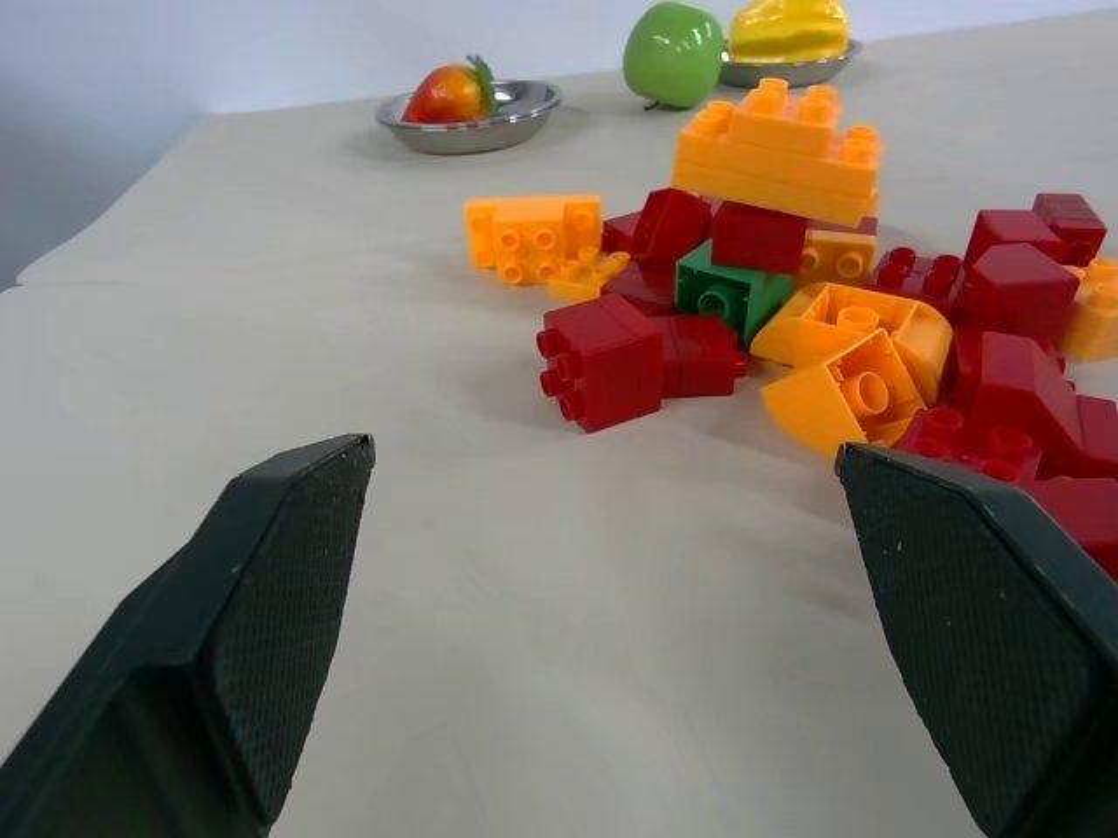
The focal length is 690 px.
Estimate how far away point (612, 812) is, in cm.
12.5
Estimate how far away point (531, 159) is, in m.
0.494
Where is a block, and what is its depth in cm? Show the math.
Location: (603, 350)
Edges: (541, 380), (663, 345)
Apparent size = √((663 − 541)² + (380 − 345)²) = 127 px
True size ≈ 4.2 cm
Depth = focal length × true size / apparent size = 690 × 4.2 / 127 = 22.8 cm
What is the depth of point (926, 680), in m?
0.080
